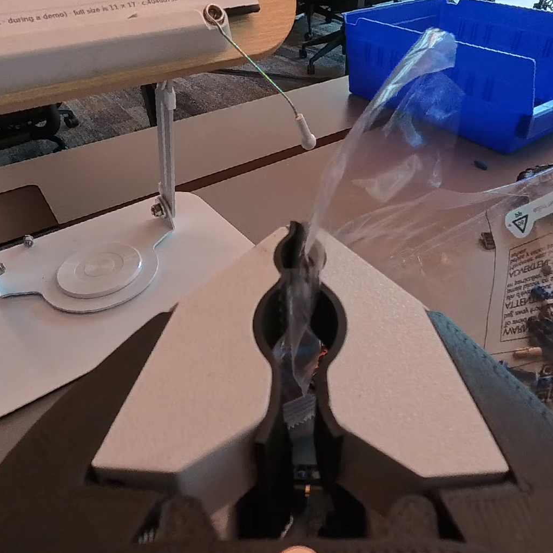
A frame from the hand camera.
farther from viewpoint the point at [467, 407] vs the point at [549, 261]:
point at [549, 261]
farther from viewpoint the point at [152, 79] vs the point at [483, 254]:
point at [152, 79]
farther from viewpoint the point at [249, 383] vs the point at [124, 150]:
point at [124, 150]
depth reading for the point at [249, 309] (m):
0.096
